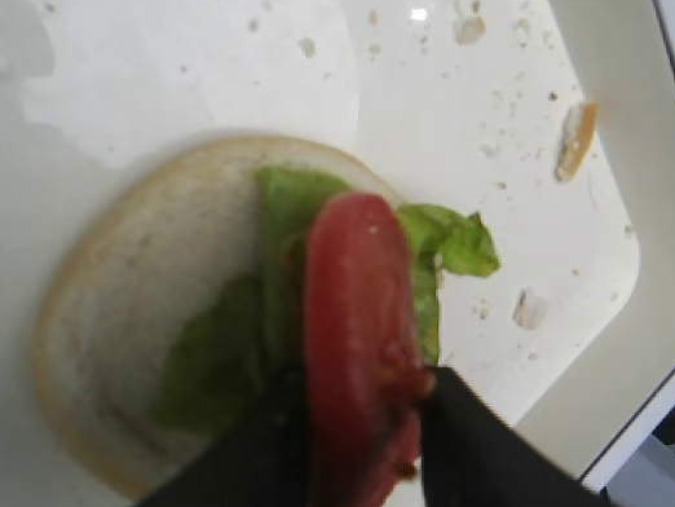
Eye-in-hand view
What move in the plane at right angles to the fingers makes the tool tip face the lettuce seen at (239, 361) head-on? Answer in a sentence.
Answer: The in-plane displacement between the gripper axis and the lettuce seen at (239, 361) amounts to 2.7 cm to the left and 0.2 cm up.
How much approach distance remains between the fingertips and the lettuce seen at (239, 361)? Answer in a sentence.
Answer: Only counting the approach direction, the lettuce seen at (239, 361) is forward of the fingertip plane by 1.6 cm.
how about the tomato slice seen at (360, 361), up or down from the gripper's centerline in the gripper cam? Answer in a sentence.
Answer: In the camera picture, the vertical way to aim at the tomato slice seen at (360, 361) is up.
